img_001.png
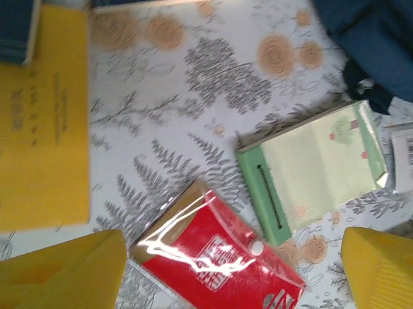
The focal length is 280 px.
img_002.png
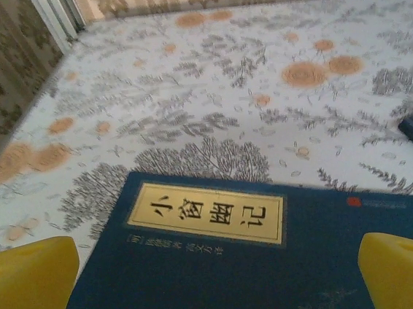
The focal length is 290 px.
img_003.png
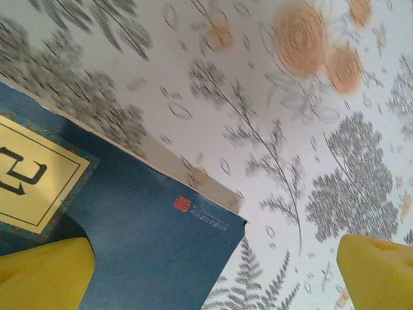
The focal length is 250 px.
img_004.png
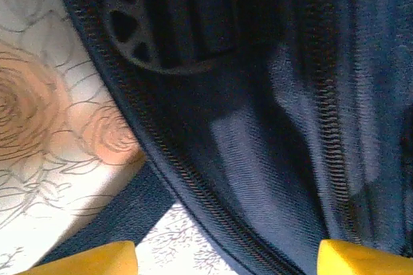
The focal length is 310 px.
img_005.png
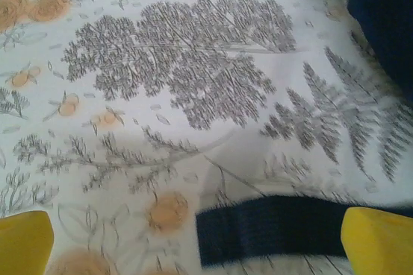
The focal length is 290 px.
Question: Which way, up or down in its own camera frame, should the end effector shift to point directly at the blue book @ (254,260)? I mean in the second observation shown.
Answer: down

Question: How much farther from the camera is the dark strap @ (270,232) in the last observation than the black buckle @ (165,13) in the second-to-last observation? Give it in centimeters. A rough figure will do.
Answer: 5 centimetres

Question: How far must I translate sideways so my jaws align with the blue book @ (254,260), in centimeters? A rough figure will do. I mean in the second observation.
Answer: right: 2 centimetres

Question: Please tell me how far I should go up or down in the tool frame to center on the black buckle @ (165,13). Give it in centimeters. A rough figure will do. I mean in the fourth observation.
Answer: up: 7 centimetres

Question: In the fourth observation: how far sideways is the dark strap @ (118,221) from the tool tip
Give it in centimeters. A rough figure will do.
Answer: left: 5 centimetres

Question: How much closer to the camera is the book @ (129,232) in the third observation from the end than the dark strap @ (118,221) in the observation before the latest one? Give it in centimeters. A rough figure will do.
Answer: 3 centimetres

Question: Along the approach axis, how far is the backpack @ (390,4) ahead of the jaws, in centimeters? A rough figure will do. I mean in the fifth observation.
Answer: ~8 centimetres

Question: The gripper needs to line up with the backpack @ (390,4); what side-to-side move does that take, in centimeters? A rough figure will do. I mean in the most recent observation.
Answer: right: 9 centimetres

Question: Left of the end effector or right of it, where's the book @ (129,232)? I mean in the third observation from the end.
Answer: left

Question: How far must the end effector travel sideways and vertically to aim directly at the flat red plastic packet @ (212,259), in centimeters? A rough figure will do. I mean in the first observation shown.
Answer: left: 2 centimetres / down: 12 centimetres

